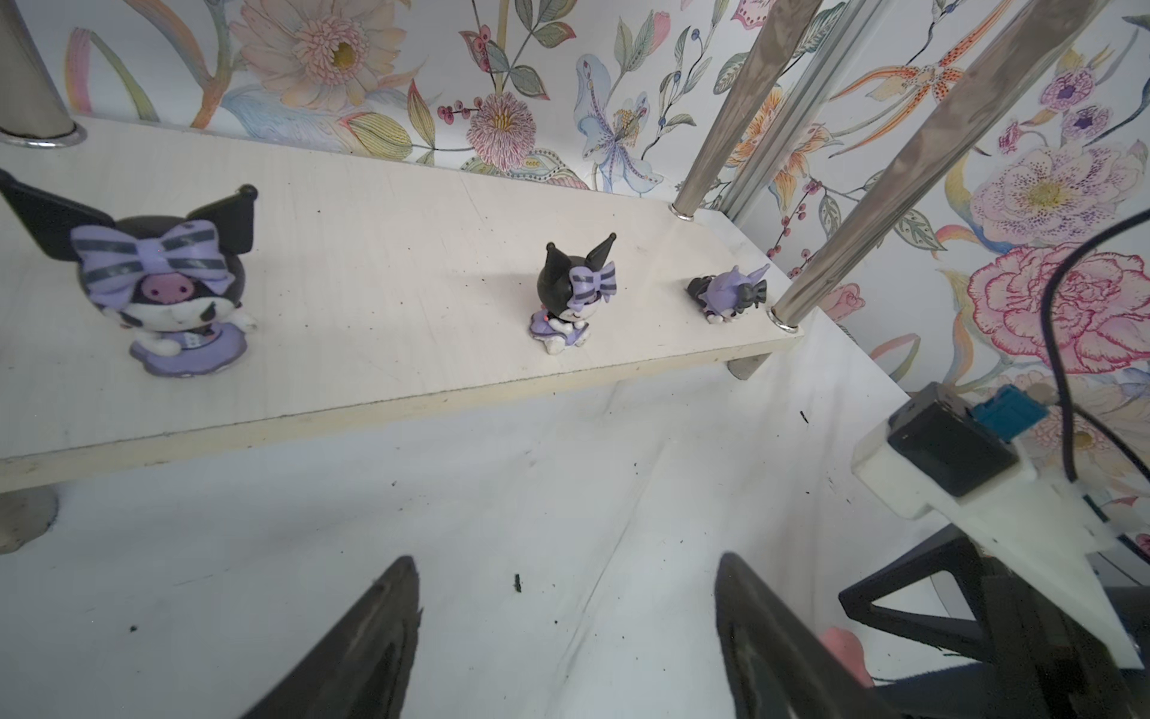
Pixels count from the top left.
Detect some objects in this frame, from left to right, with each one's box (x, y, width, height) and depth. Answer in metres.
purple black figurine: [0, 171, 257, 206]; 0.121 m
purple black figurine: [529, 232, 88, 123]; 0.198 m
purple black figurine: [687, 262, 83, 62]; 0.295 m

